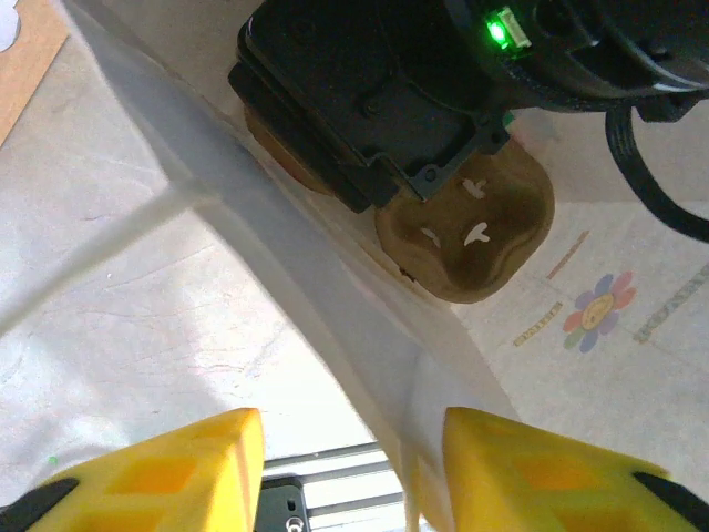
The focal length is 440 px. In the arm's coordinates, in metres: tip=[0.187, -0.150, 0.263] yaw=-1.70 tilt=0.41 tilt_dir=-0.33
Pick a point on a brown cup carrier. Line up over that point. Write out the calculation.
Brown cup carrier: at (461, 243)
Where the gripper would land: (323, 295)
Gap right in the picture ≈ 0.091 m
Gap up in the picture ≈ 0.040 m
Picture right, in the arm's axes = (cos(yaw), sin(yaw)) = (cos(-1.70), sin(-1.70)) = (-0.129, -0.992)
Picture up, in the arm's axes = (-sin(yaw), cos(yaw)) = (0.992, -0.129)
Move = gap right × picture right + gap up × picture up = 0.091 × (-0.129, -0.992) + 0.040 × (0.992, -0.129) = (0.028, -0.095) m
Target = tip + move = (0.187, -0.150) + (0.028, -0.095) = (0.215, -0.245) m
Distance to move = √(0.028² + (-0.095)²) = 0.099 m
Lined up before the move (within 0.02 m)? 0.099 ≥ 0.02, so no
